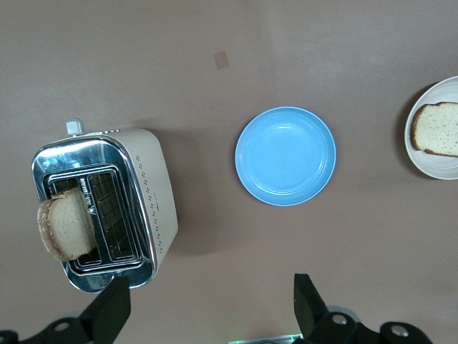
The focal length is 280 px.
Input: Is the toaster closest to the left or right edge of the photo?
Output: left
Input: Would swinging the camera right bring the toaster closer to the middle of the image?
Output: no
